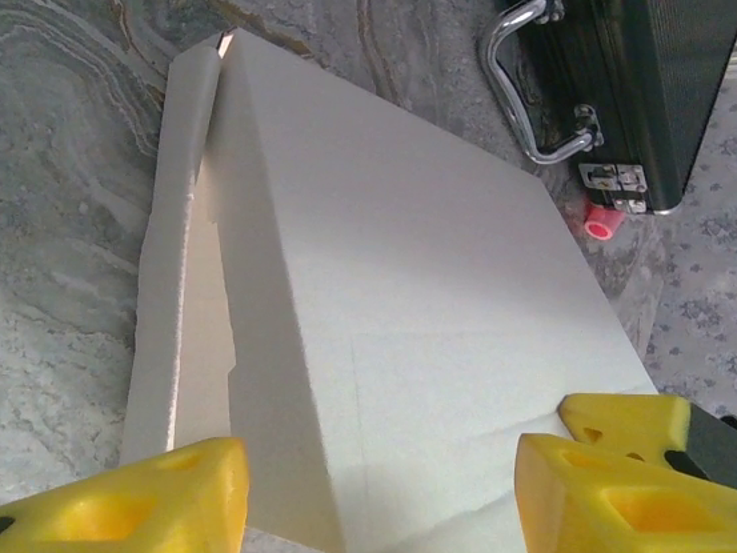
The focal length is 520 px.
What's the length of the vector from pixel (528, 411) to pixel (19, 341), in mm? The distance is about 146 mm.
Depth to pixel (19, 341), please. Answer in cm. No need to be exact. Depth: 14 cm.
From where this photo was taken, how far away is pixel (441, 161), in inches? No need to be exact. It's about 8 in away.
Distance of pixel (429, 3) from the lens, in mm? Approximately 229 mm.
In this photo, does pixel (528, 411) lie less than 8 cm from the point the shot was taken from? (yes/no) No
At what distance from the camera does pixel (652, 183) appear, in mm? Approximately 333 mm.
